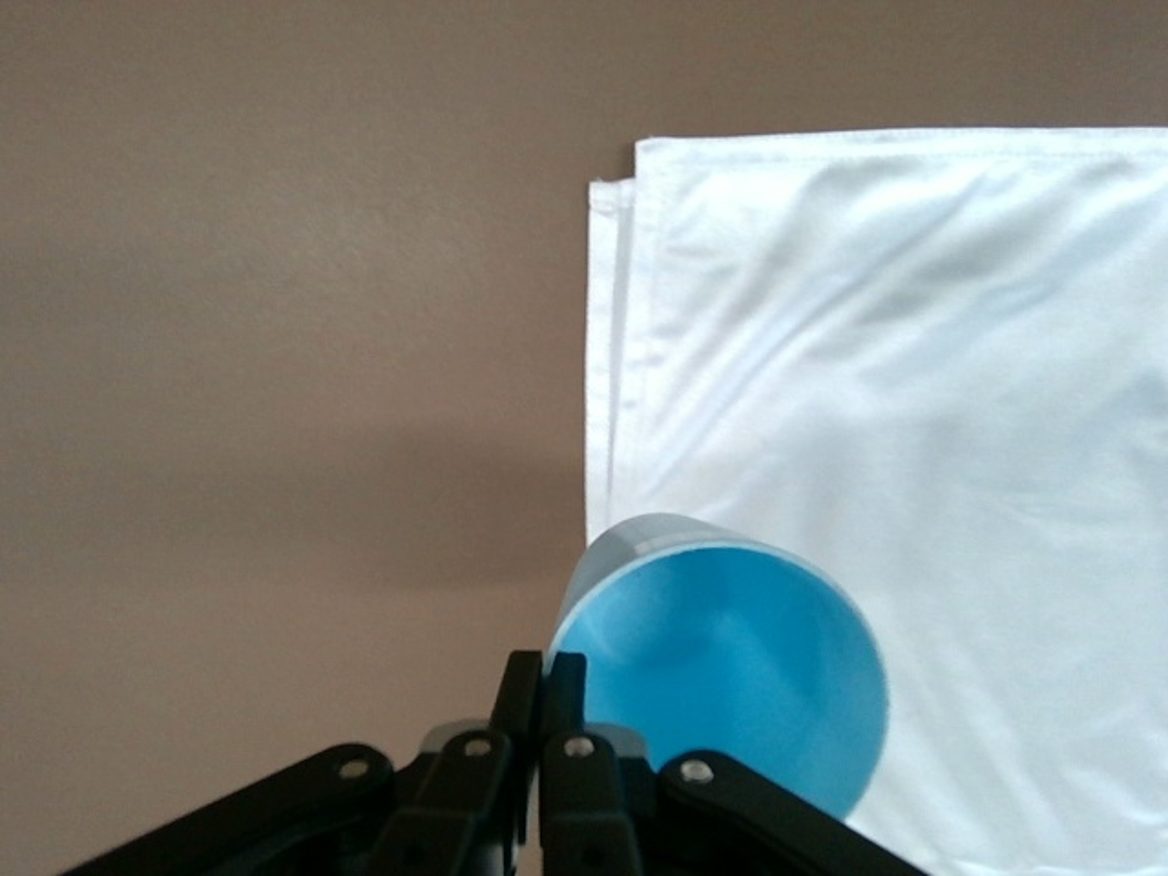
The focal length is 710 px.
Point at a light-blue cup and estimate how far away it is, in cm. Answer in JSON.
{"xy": [719, 643], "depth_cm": 22.8}
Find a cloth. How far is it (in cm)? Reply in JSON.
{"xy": [878, 347], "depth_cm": 29.3}
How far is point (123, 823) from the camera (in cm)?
36.7
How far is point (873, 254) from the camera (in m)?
0.283
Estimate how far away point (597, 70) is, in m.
0.271
